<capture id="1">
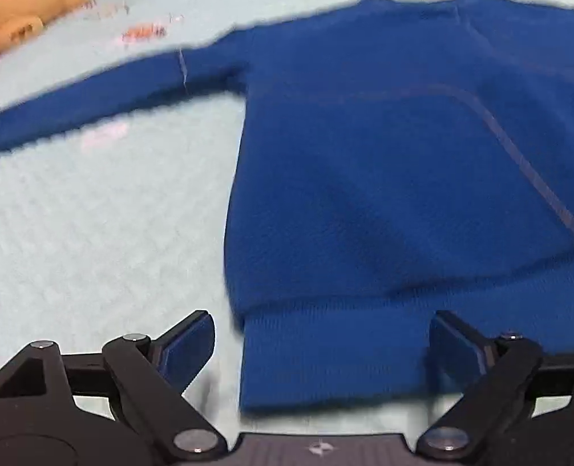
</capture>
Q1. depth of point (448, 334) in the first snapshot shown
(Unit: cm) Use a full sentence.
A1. Along the camera's viewing axis, point (448, 334) in the first snapshot shown is 12.2 cm out.

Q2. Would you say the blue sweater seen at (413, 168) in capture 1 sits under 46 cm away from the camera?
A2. yes

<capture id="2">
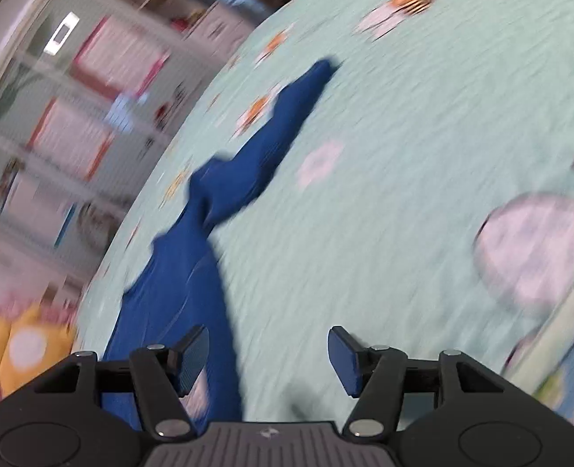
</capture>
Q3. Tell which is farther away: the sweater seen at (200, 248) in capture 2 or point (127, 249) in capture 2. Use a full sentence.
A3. As for the sweater seen at (200, 248) in capture 2 and point (127, 249) in capture 2, the farther away is point (127, 249) in capture 2.

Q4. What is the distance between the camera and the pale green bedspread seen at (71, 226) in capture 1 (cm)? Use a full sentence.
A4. The scene depth at the pale green bedspread seen at (71, 226) in capture 1 is 27.3 cm.

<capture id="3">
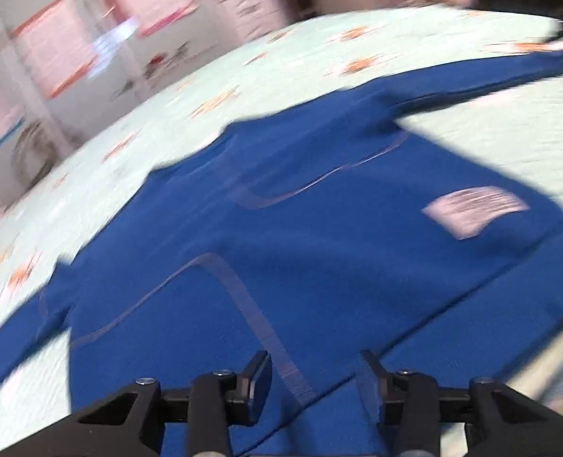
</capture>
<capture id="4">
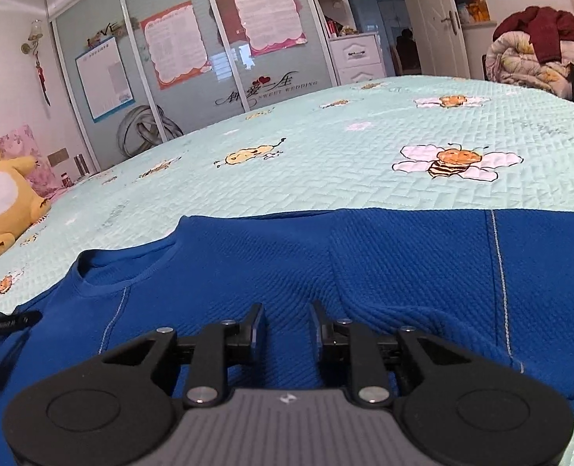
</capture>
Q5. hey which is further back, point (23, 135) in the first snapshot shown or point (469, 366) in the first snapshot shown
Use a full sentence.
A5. Of point (23, 135) in the first snapshot shown and point (469, 366) in the first snapshot shown, the one with the larger depth is point (23, 135) in the first snapshot shown.

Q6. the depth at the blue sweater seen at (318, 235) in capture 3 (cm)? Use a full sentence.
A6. The blue sweater seen at (318, 235) in capture 3 lies at roughly 26.1 cm from the camera.

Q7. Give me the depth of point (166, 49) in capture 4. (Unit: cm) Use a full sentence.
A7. Point (166, 49) in capture 4 has a depth from the camera of 173.0 cm.

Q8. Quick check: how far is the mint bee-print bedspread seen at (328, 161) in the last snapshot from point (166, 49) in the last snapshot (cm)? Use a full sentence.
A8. The segment joining the mint bee-print bedspread seen at (328, 161) in the last snapshot and point (166, 49) in the last snapshot has a length of 210.0 cm.

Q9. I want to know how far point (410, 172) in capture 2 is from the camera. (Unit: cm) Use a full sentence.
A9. Relative to the camera, point (410, 172) in capture 2 sits at a depth of 19.0 cm.

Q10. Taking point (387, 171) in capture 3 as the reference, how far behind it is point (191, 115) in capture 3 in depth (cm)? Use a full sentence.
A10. From the camera, point (191, 115) in capture 3 is more distant than point (387, 171) in capture 3 by 50.8 cm.

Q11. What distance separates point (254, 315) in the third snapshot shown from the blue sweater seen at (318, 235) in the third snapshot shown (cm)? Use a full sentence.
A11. From point (254, 315) in the third snapshot shown to the blue sweater seen at (318, 235) in the third snapshot shown it is 7.6 cm.

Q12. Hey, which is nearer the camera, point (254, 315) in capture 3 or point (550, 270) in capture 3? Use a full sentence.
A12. Of point (254, 315) in capture 3 and point (550, 270) in capture 3, the lower depth value goes to point (550, 270) in capture 3.

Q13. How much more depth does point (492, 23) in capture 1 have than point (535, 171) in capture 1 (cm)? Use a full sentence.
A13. The front-to-back separation from point (535, 171) in capture 1 back to point (492, 23) in capture 1 is 17.1 cm.

